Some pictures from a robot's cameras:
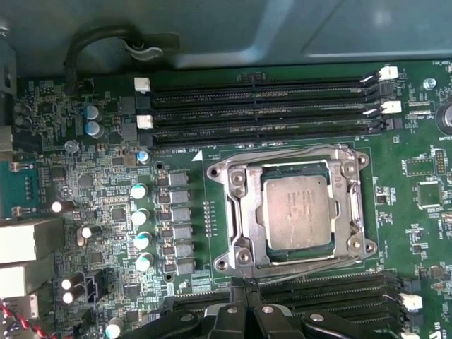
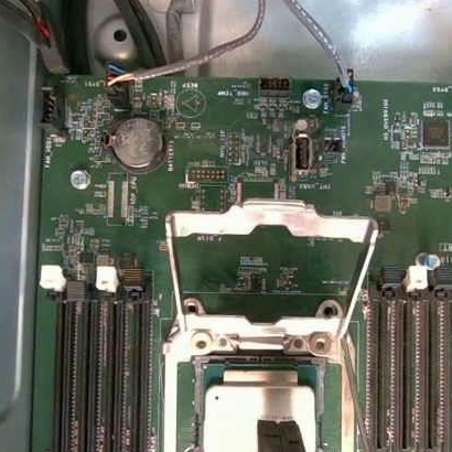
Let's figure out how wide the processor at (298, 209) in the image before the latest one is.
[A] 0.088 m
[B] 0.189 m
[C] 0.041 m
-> [C] 0.041 m
